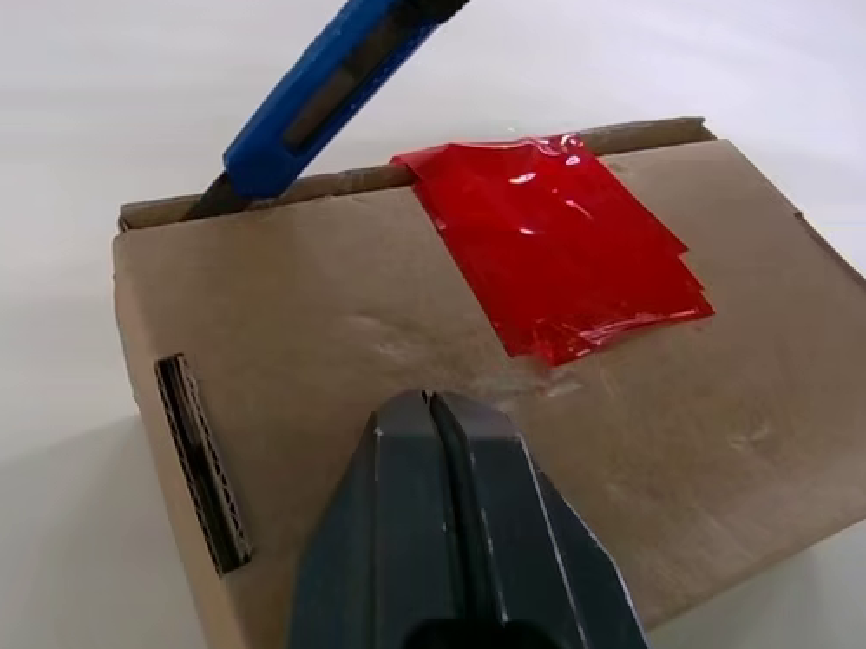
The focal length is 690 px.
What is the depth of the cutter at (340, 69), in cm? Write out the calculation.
Physical span ≈ 1.4 cm
Edge pixels: (312, 41), (370, 98)
Span in the image = √((370 - 312)² + (98 - 41)²) = 81 px
Depth = focal length × physical span / span in the image = 690 × 1.4 / 81 = 11.9 cm
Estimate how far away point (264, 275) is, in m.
0.113
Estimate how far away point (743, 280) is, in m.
0.138
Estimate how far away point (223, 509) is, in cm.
9.0
